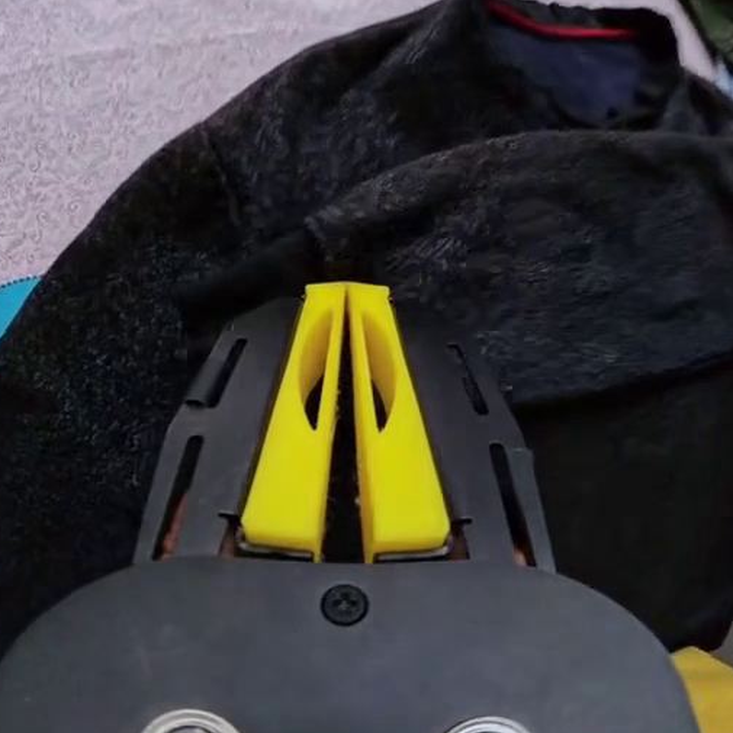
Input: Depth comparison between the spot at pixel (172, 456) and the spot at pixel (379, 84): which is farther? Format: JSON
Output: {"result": "spot at pixel (379, 84)"}
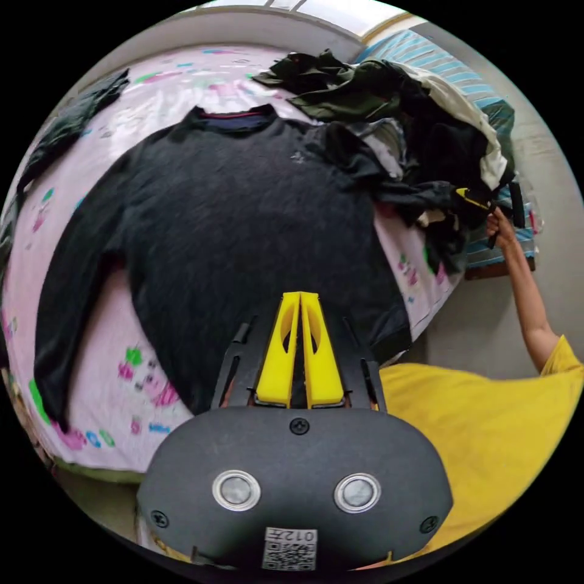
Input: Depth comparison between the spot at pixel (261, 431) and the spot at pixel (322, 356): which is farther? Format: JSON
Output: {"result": "spot at pixel (322, 356)"}
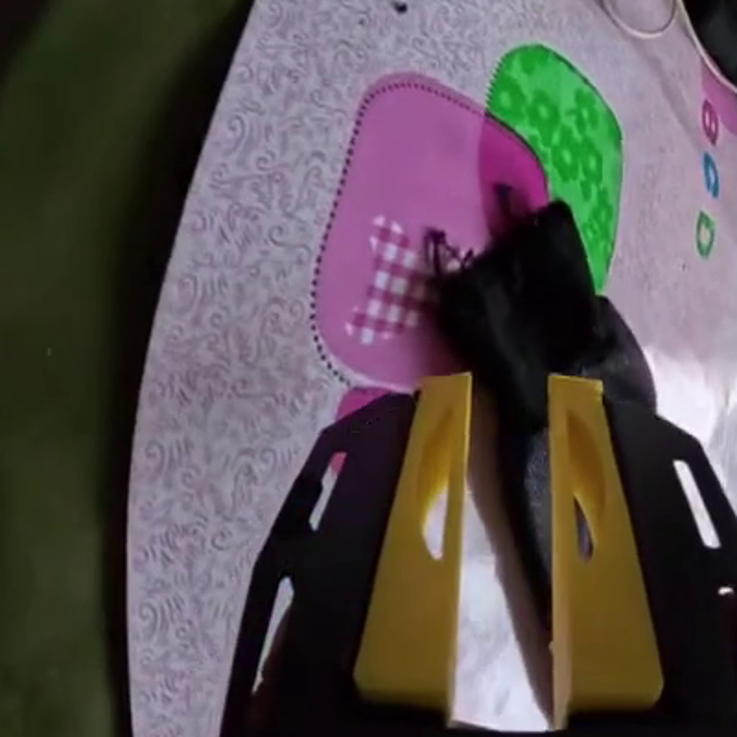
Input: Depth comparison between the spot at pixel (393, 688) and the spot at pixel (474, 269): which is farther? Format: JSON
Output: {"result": "spot at pixel (474, 269)"}
